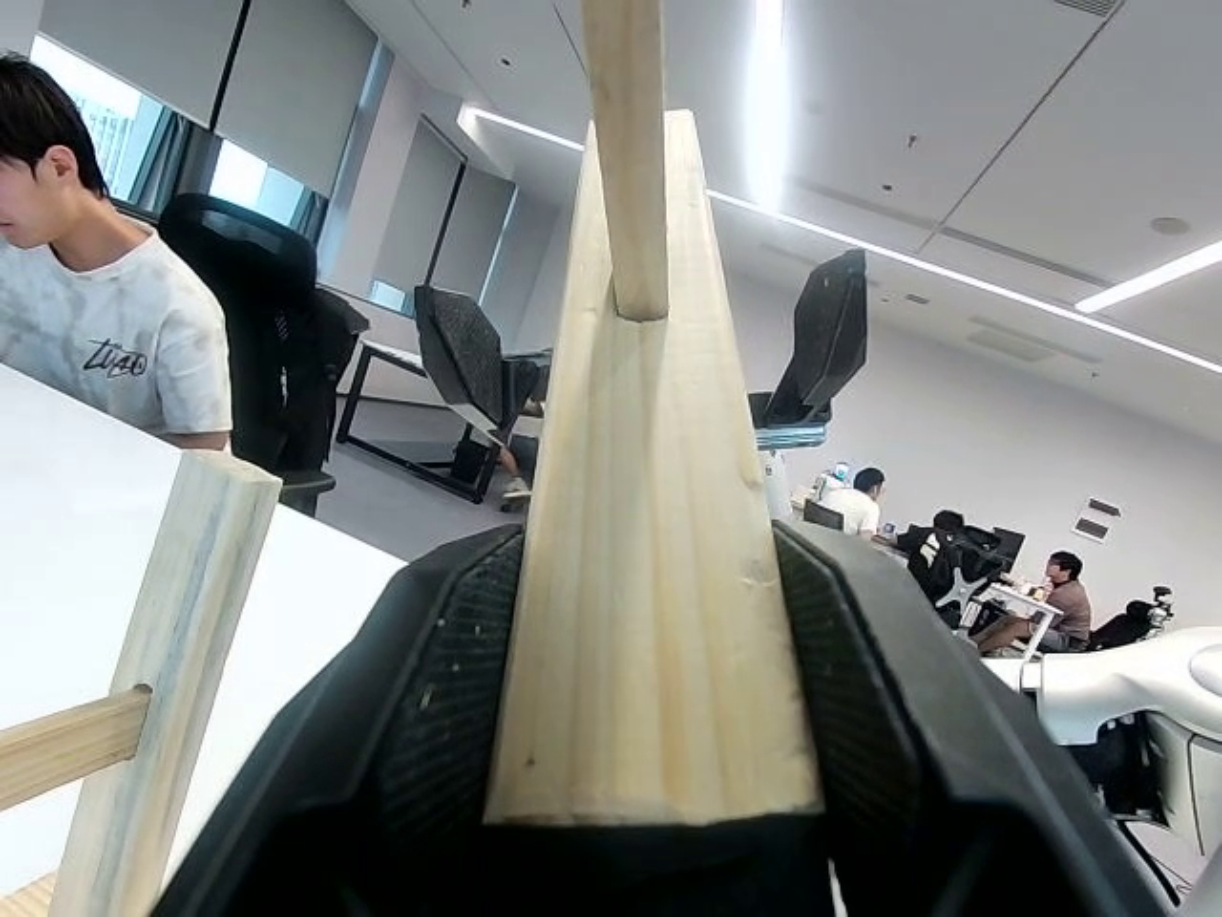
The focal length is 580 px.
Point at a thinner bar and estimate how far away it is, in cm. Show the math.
Location: (627, 153)
Endpoints: (600, 161), (663, 159)
Apparent span = sqrt((663 - 600)^2 + (161 - 159)^2) = 63 px
True span ≈ 1.0 cm
Depth = focal length * true span / apparent span = 580 * 1.0 / 63 = 9.2 cm
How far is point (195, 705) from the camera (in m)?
0.223
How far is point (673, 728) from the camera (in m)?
0.073
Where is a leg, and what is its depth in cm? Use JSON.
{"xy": [652, 575], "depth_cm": 8.5}
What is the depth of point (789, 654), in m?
0.076
